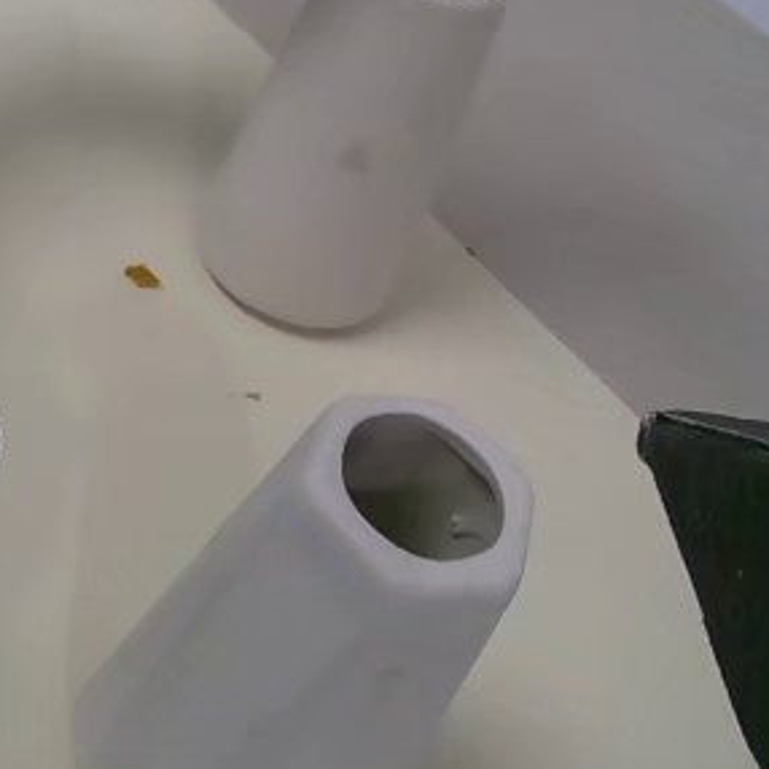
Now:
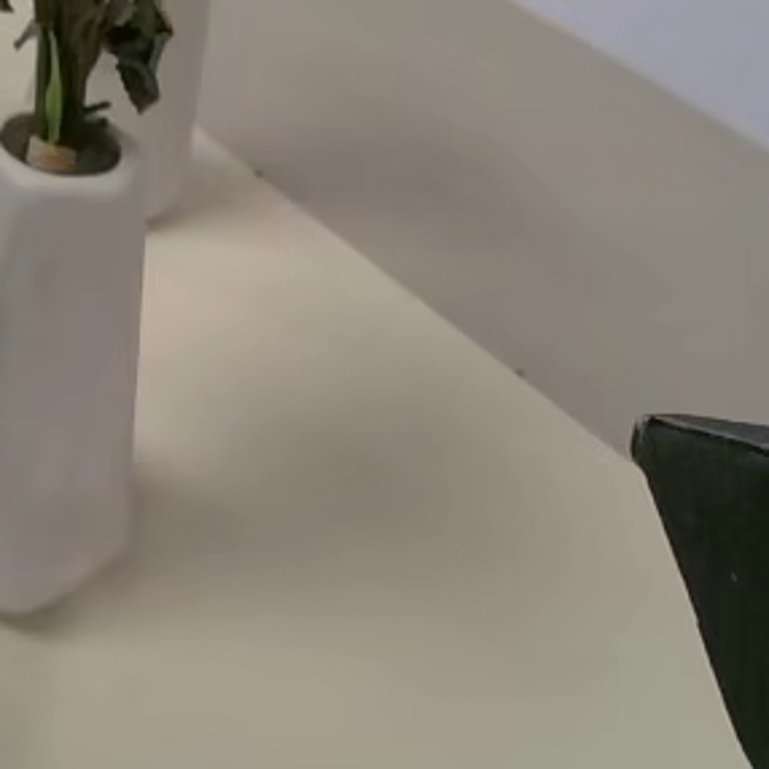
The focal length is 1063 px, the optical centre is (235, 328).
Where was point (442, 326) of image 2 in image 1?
hidden
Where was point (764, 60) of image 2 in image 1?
out of view
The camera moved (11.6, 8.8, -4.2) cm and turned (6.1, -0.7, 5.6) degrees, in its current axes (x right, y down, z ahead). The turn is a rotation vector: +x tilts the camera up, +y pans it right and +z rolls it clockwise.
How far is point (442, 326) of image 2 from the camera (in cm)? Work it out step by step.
Match in image 1: hidden, so can't triangulate
Estimated depth ≈ 45.7 cm
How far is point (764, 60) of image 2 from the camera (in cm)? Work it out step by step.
Match in image 1: out of view, so can't triangulate
Estimated depth ≈ 67.7 cm
